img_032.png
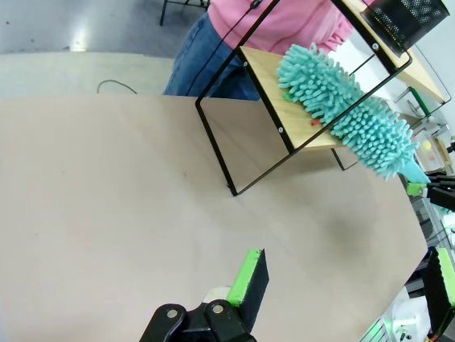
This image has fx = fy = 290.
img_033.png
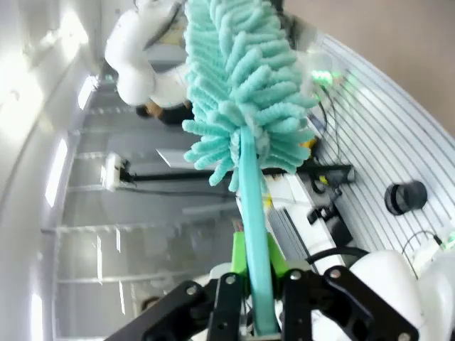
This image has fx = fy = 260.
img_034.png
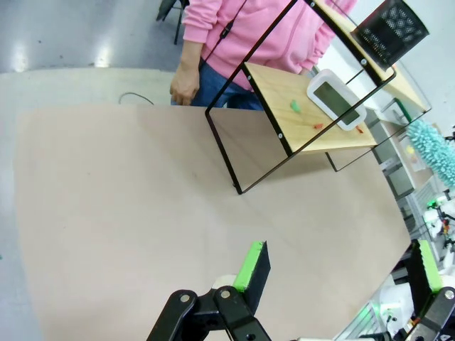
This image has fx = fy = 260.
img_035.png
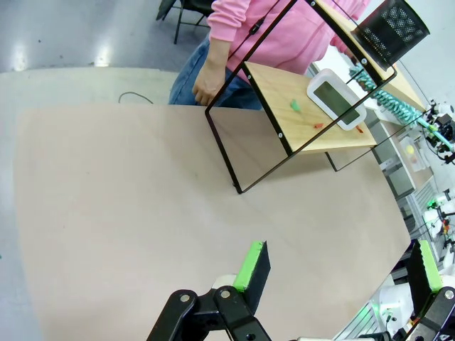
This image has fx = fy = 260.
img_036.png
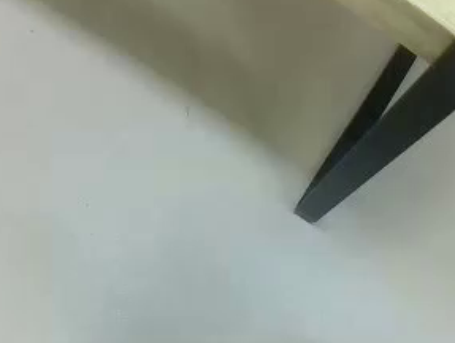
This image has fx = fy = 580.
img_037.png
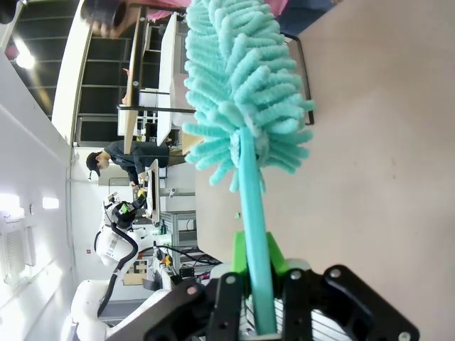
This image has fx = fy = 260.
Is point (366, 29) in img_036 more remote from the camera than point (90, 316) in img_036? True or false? true
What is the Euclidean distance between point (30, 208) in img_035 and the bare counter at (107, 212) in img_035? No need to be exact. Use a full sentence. distance from point (30, 208) in img_035 to the bare counter at (107, 212) in img_035 is roughly 13 centimetres
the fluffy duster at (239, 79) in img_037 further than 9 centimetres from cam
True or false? true
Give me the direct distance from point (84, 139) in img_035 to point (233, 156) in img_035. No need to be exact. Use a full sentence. Going straight from point (84, 139) in img_035 to point (233, 156) in img_035 covers 30 centimetres.
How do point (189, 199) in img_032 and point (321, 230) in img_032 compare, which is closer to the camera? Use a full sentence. In the depth comparison of point (189, 199) in img_032 and point (321, 230) in img_032, the closer one is point (189, 199) in img_032.
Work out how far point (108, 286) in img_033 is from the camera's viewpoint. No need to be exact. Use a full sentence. In camera coordinates, point (108, 286) in img_033 has a depth of 239 centimetres.
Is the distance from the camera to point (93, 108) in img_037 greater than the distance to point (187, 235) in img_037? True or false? true
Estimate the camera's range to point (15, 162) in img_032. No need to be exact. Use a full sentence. Point (15, 162) in img_032 sits 33 centimetres from the camera.
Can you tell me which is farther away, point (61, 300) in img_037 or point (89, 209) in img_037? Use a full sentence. When point (61, 300) in img_037 and point (89, 209) in img_037 are compared by camera distance, the farther is point (89, 209) in img_037.
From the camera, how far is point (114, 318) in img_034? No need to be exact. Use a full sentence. The distance between the camera and point (114, 318) in img_034 comes out to 30 centimetres.
